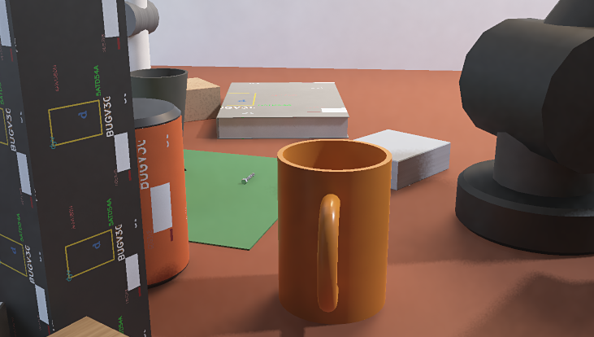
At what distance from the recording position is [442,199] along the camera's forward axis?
556 mm

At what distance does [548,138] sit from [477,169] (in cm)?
10.4

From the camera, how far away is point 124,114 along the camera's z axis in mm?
305

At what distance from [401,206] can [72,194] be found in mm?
315

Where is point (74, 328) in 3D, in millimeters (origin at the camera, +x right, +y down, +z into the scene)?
(-100, 72, 285)

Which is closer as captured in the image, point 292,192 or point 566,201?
point 292,192

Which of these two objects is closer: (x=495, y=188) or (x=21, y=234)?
(x=21, y=234)

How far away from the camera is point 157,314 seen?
373 mm

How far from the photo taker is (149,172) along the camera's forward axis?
0.377 meters

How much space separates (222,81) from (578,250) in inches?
30.26

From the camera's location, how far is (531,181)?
1.520 ft

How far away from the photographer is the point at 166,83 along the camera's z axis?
27.19 inches

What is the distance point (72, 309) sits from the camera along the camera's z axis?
302mm

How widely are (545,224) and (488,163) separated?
0.350ft

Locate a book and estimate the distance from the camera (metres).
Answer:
[282, 111], 0.764 metres

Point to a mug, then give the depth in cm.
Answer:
(354, 233), 34.7 cm

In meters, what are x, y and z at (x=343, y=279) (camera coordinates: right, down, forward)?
(0.026, 0.062, 0.355)

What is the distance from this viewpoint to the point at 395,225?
49.9cm
